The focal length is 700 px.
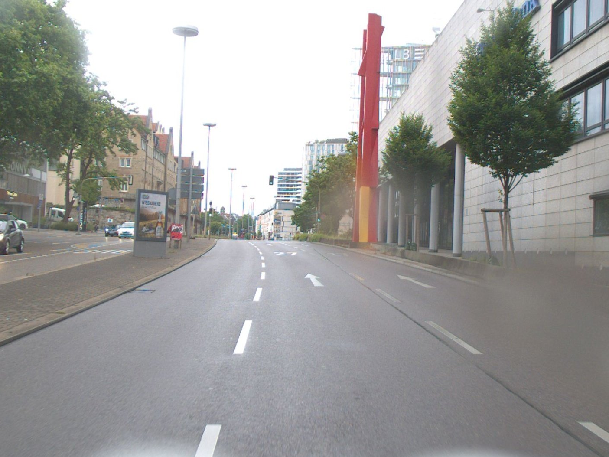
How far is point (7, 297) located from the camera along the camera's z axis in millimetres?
12639

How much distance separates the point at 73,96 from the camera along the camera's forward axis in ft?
151

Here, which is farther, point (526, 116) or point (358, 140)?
point (358, 140)

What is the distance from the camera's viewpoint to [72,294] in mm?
14105

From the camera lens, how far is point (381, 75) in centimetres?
5106

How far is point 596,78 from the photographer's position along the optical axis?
25213 mm

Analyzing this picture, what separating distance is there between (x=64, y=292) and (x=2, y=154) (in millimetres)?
41854

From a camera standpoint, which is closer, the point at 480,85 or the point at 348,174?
the point at 480,85

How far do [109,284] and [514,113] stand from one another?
12.4 metres

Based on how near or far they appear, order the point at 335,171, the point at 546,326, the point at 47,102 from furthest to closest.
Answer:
the point at 335,171, the point at 47,102, the point at 546,326

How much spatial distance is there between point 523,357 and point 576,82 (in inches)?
839

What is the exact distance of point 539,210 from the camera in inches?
1178

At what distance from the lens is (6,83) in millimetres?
39738

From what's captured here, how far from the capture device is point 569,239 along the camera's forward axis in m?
26.7

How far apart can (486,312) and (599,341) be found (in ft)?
10.3

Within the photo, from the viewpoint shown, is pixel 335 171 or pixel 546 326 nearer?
pixel 546 326

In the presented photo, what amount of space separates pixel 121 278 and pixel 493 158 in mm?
11647

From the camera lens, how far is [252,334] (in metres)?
10.1

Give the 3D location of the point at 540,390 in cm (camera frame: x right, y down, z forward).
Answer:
(225, 147, 661)

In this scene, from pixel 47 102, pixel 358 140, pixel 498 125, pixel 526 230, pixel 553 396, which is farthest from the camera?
pixel 358 140

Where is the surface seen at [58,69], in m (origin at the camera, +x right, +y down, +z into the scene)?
(-14.42, -8.88, 41.41)

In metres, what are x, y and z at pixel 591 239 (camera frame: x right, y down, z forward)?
(10.27, 0.37, 24.72)

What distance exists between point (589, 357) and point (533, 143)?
13256 millimetres
